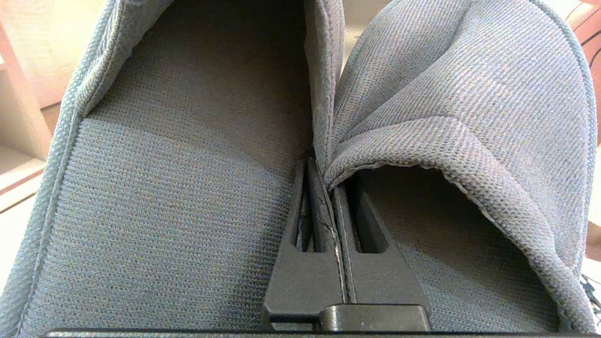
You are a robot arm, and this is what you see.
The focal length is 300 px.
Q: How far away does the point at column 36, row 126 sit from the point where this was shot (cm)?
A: 92.0 cm.
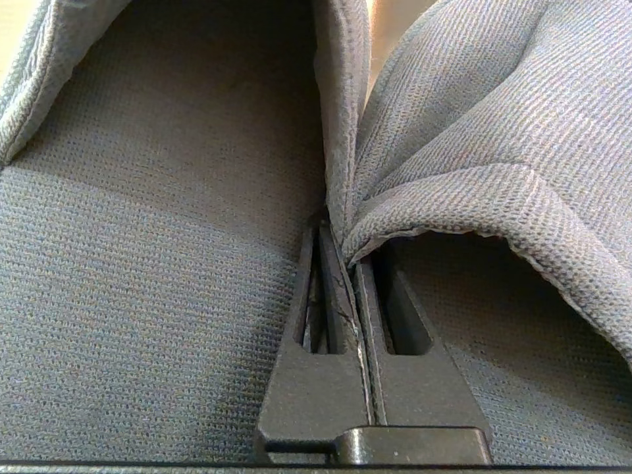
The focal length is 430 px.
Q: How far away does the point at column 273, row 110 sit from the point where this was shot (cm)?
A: 15.9 cm.
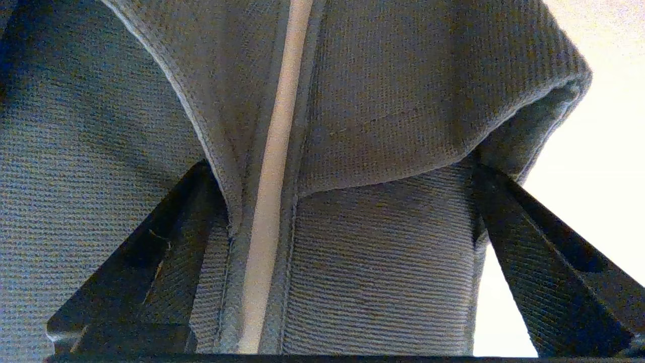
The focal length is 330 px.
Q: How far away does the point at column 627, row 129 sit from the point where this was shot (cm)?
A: 16.7 cm.
